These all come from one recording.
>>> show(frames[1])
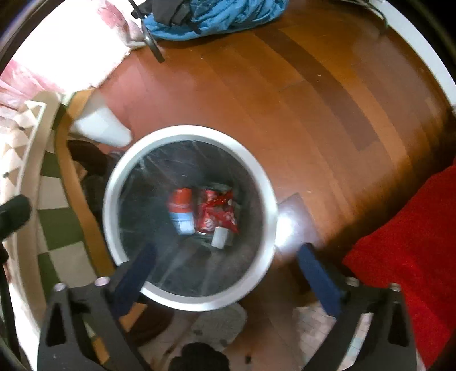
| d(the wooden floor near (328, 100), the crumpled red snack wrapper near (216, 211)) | 48.4 centimetres |
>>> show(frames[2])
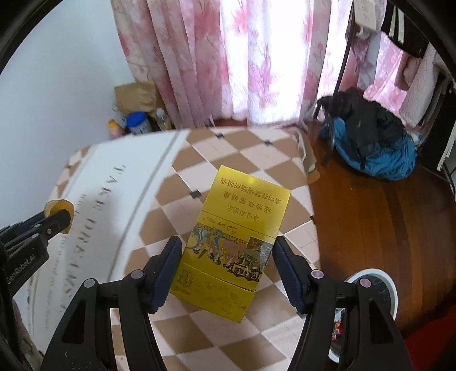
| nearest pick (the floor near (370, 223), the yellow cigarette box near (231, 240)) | The yellow cigarette box |
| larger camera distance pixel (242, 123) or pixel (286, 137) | Pixel (242, 123) |
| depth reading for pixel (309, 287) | 6.4 centimetres |
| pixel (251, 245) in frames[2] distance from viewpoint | 10.1 centimetres |
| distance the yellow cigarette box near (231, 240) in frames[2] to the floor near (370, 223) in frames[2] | 82.9 centimetres |
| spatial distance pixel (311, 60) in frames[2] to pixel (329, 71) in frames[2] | 14.1 centimetres |
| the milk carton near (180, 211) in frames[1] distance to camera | 36.1 centimetres |
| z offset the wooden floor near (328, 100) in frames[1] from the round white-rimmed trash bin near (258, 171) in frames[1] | 24.1 centimetres |
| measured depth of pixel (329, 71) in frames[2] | 59.1 centimetres |
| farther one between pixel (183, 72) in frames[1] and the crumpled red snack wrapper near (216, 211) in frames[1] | Pixel (183, 72) in frames[1] |
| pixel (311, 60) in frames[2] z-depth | 54.1 centimetres |
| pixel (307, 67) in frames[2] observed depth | 58.1 centimetres |
